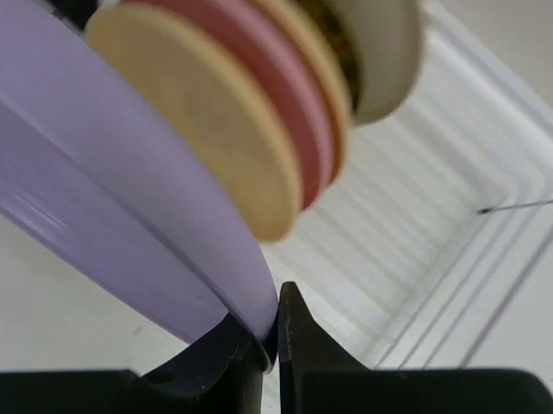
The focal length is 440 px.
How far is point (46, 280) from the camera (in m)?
0.381
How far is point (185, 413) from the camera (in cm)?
4.4
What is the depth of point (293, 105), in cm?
25.3
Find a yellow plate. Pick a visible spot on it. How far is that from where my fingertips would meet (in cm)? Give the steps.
Where the fingertips would meet: at (273, 291), depth: about 14.9 cm
Yellow plate: at (212, 100), depth: about 24.4 cm
Ahead = object depth - fingertip depth = 24.4 - 14.9 = 9.5 cm
Right of the fingertips: about -3.8 cm
Down from the fingertips: about -9.5 cm
Straight-line distance = sqrt(ahead^2 + right^2 + down^2) = sqrt(9.5^2 + (-3.8)^2 + (-9.5)^2) = 14.0 cm
